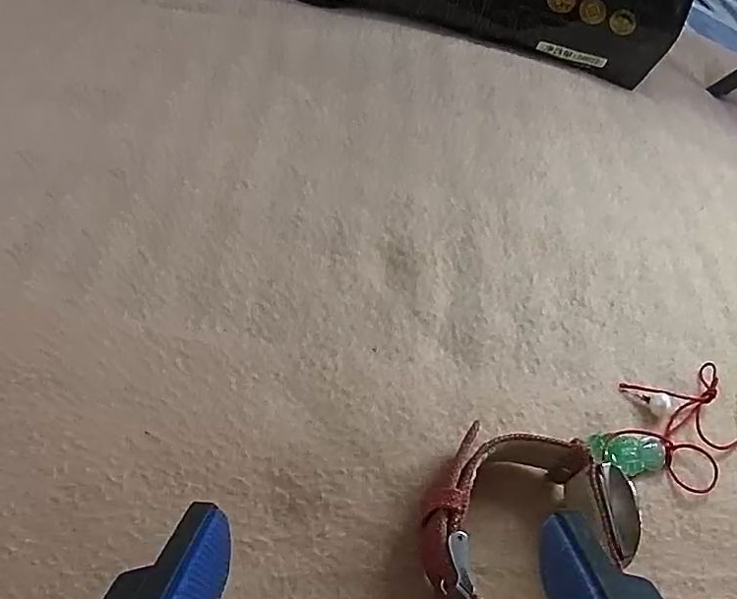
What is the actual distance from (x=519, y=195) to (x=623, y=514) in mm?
144

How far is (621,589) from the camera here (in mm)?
80

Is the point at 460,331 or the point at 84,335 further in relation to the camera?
the point at 460,331

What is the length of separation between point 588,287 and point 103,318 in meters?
0.173

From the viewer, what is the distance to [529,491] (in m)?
0.166

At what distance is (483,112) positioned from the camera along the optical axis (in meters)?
0.282

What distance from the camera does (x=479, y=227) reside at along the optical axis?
0.230 m

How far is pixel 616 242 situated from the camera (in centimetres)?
24.5

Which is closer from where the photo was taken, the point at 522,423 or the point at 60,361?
the point at 60,361

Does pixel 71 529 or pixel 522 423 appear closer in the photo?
pixel 71 529

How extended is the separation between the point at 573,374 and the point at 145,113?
0.194m

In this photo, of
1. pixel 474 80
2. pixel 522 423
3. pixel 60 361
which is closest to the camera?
pixel 60 361

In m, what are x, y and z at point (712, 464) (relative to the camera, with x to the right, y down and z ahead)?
(0.121, 0.055, 0.182)

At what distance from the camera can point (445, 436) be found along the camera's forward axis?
0.565ft

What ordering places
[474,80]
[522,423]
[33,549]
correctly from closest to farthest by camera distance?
[33,549]
[522,423]
[474,80]

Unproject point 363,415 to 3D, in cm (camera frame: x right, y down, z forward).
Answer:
(-0.1, 3.3, 17.1)

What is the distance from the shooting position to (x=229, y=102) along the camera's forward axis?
9.65 inches

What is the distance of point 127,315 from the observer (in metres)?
0.173

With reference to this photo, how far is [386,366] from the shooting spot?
18.2cm

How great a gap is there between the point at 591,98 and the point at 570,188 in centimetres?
10.0

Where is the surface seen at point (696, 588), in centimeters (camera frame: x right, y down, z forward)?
(10.5, 8.9, 15.6)

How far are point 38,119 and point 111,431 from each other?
14.6cm

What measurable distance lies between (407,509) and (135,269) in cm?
11.1
